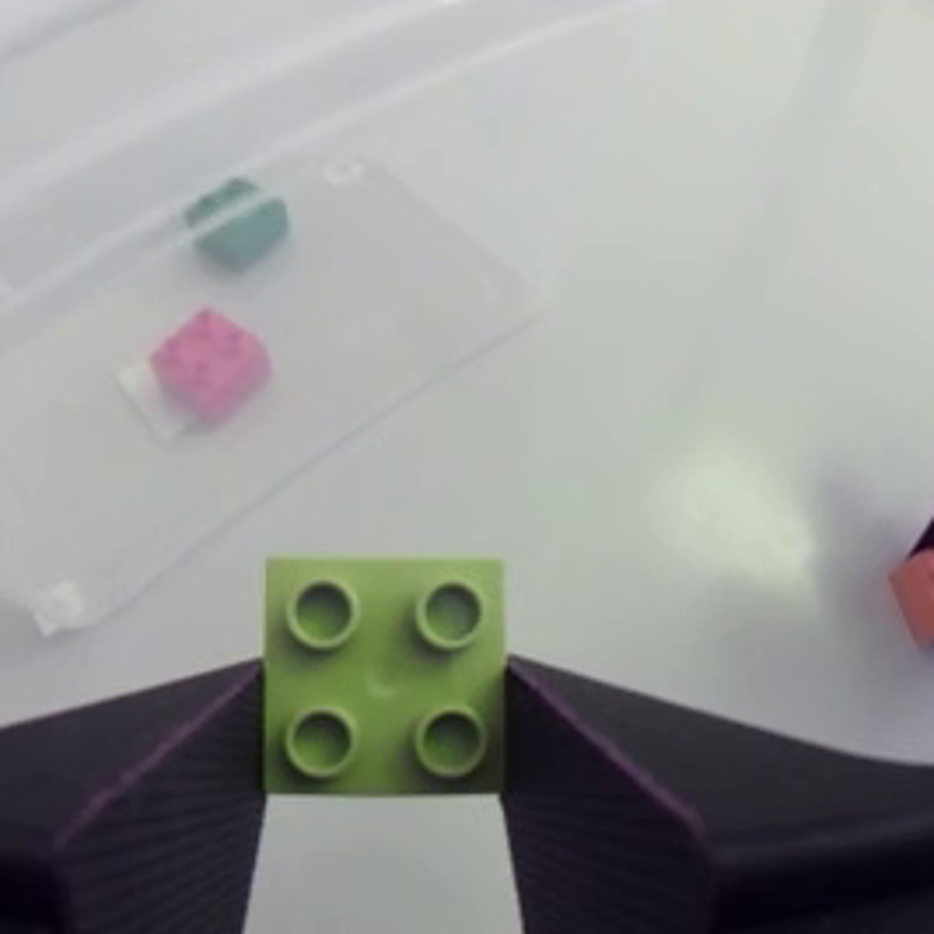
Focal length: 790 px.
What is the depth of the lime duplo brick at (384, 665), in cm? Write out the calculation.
Real span ≈ 3.3 cm
Edge pixels: (384, 557), (384, 795)
Apparent span = 795 - 557 = 238 px
Distance = focal length * real span / apparent span = 790 * 3.3 / 238 = 11.0 cm
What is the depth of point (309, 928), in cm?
20.6
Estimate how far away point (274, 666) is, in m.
0.105
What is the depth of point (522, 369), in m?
0.303
